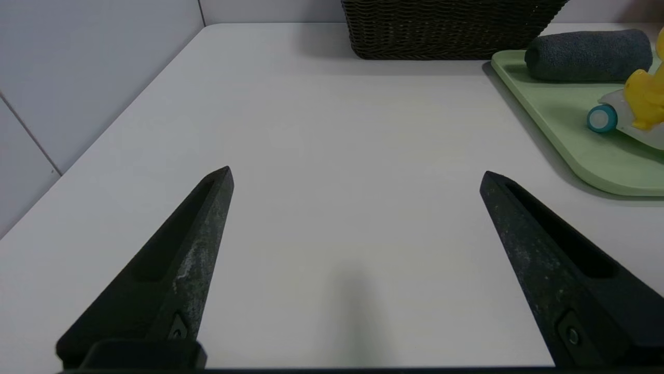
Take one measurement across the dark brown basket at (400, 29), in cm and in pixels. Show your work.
Actual size ≈ 23.7 cm
Edges: (348, 29), (542, 29)
Size in the image = 542 - 348 = 194 px
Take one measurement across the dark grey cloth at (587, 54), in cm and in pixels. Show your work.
Actual size ≈ 5.3 cm
Edges: (587, 31), (589, 80)
Size in the image = √((589 - 587)² + (80 - 31)²) = 49 px
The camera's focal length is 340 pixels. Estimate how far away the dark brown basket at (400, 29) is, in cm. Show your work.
Distance = focal length × actual size / size in the image = 340 × 23.7 / 194 = 41.5 cm
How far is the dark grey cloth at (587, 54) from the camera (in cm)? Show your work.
Distance = focal length × actual size / size in the image = 340 × 5.3 / 49 = 36.8 cm
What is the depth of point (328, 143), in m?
0.310
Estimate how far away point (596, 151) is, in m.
0.291
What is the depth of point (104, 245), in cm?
22.6
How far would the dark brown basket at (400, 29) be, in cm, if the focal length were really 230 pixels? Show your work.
Distance = focal length × actual size / size in the image = 230 × 23.7 / 194 = 28.1 cm
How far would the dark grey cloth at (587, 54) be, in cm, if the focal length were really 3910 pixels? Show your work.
Distance = focal length × actual size / size in the image = 3910 × 5.3 / 49 = 422.9 cm
